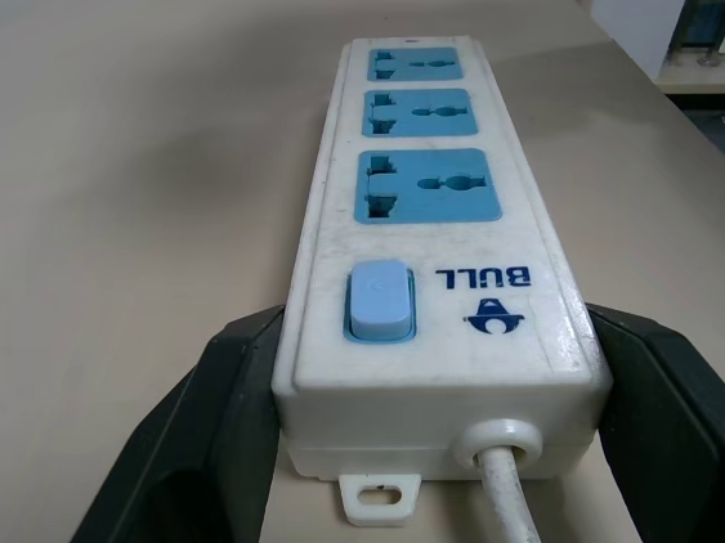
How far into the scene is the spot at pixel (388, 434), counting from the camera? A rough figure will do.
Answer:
Depth: 0.09 meters.
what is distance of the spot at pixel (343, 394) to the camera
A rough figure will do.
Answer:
0.08 meters from the camera.
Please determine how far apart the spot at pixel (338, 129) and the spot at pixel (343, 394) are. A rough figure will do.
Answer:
Around 0.09 meters, point to point.
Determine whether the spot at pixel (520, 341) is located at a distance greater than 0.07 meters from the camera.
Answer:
yes
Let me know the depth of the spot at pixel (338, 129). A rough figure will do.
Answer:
0.15 meters.
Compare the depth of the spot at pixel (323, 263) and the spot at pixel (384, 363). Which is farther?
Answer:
The farther one is the spot at pixel (323, 263).
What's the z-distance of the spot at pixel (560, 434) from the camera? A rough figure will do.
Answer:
Looks like 0.09 meters.
